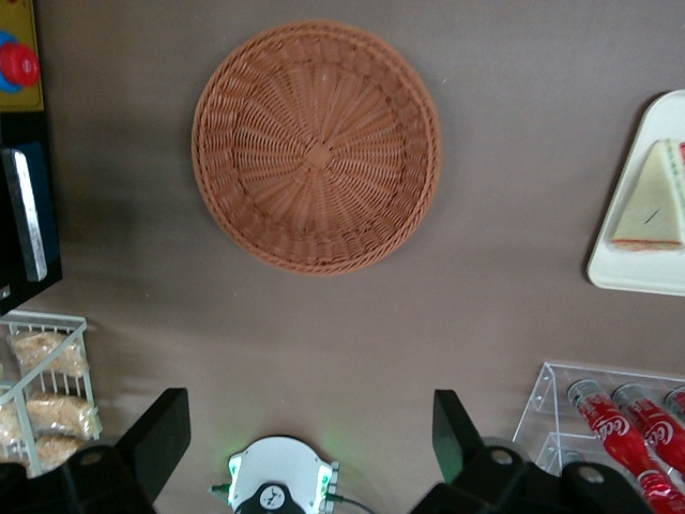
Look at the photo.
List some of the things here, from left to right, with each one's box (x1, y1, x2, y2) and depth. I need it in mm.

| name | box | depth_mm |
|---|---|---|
| white wire basket | [0, 311, 95, 477] | 682 |
| packaged bread | [11, 331, 88, 378] | 623 |
| packaged bread | [27, 393, 101, 439] | 673 |
| packaged bread | [36, 435, 83, 472] | 684 |
| round wicker basket | [193, 20, 442, 274] | 520 |
| red soda bottle | [567, 379, 685, 514] | 592 |
| white rectangular tray | [588, 90, 685, 296] | 584 |
| red soda bottle | [612, 383, 685, 473] | 593 |

